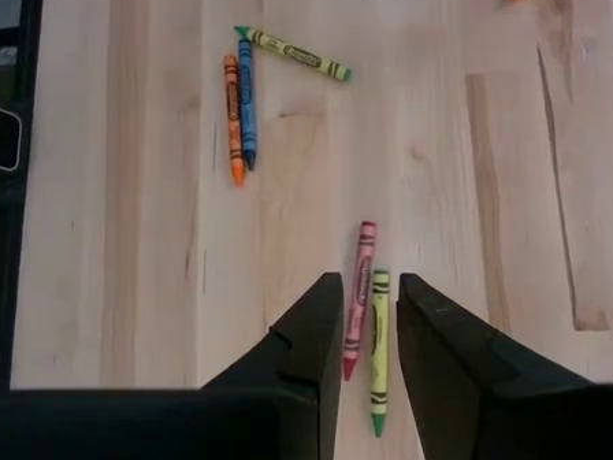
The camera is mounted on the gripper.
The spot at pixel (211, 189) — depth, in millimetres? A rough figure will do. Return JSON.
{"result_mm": 300}
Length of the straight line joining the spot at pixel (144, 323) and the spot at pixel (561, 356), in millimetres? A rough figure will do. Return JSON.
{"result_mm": 251}
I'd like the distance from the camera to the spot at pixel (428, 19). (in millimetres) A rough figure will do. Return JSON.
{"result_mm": 277}
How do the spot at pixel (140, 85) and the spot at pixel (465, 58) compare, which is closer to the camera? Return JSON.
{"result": "spot at pixel (465, 58)"}
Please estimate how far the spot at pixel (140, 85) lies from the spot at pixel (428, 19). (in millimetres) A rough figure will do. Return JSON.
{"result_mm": 207}
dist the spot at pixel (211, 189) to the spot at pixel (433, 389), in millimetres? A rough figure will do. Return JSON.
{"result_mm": 243}
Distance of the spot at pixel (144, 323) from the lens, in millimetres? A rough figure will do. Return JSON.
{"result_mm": 299}
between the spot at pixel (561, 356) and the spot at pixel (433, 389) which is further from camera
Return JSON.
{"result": "spot at pixel (561, 356)"}
